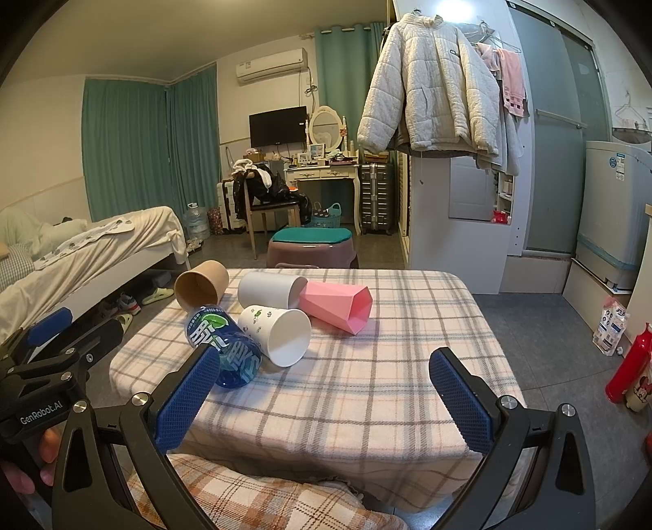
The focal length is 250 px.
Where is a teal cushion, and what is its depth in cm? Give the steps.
Pixel: (311, 236)
Endpoints: (274, 234), (351, 236)
Apparent span = sqrt((351 - 274)^2 + (236 - 234)^2) = 77 px
Actual span ≈ 31.2 cm
Depth = focal length * actual span / apparent span = 250 * 31.2 / 77 = 101.3 cm
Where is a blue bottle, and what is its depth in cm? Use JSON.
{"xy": [224, 349], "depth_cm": 23.9}
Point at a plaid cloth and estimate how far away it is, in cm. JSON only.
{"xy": [367, 387], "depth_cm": 26.0}
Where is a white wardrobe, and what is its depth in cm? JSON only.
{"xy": [461, 212], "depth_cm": 124.2}
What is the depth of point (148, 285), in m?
1.66
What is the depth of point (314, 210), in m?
2.24
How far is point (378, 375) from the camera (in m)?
0.28
